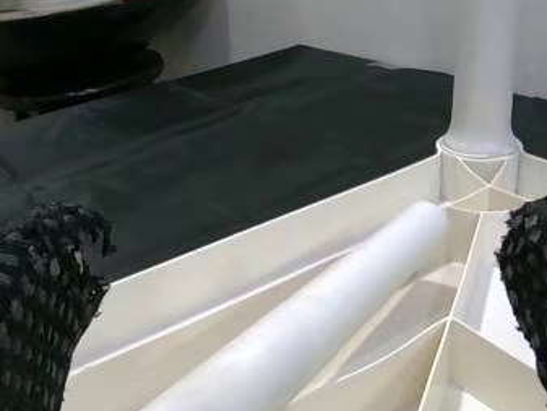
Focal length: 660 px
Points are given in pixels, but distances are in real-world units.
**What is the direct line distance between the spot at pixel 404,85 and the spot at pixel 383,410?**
478mm

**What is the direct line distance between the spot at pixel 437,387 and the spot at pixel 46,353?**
216mm

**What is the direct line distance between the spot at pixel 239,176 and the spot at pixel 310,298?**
252mm

